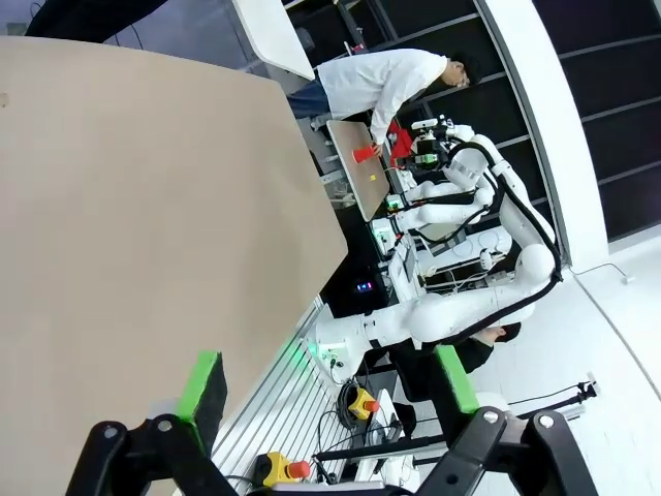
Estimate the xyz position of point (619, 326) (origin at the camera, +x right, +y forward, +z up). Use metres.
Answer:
(2.566, 2.559, -0.634)

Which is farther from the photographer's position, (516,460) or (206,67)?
(206,67)

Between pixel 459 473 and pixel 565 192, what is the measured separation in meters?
4.52

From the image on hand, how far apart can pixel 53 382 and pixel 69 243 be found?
151 millimetres

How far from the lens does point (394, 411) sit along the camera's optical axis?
1.41 m

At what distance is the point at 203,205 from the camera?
58.9cm

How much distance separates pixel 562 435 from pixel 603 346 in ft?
11.00

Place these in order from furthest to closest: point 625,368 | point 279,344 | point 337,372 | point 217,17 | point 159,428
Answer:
point 625,368 → point 217,17 → point 337,372 → point 279,344 → point 159,428

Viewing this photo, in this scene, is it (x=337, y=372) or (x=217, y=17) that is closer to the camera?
(x=337, y=372)

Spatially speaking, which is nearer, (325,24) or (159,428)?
(159,428)

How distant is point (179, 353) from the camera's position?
1.461 feet

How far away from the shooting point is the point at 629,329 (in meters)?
2.45

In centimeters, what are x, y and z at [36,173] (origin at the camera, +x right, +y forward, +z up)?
(-32.0, 31.2, 8.9)

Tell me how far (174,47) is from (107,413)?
224.9 cm

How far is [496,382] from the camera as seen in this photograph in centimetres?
281.9

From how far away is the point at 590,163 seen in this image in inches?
136.68

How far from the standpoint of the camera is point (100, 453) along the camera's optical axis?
0.08m

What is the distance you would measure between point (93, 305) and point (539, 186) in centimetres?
461.4

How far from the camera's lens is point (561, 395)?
2.32 metres

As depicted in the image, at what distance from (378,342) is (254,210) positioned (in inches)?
21.37

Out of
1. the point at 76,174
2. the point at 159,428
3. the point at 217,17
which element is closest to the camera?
the point at 159,428

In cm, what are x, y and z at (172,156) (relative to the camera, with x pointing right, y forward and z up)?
(-24.8, 54.3, 15.5)

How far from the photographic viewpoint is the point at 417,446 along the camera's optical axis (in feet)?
2.37
